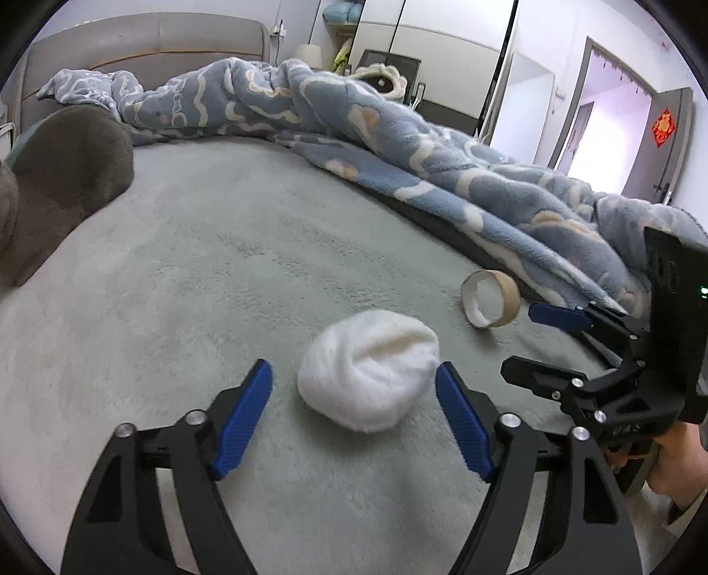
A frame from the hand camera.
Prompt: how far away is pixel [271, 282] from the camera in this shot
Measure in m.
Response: About 0.193 m

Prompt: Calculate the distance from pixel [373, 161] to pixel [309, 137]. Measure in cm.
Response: About 17.2 cm

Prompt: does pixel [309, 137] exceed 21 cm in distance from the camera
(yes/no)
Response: Yes

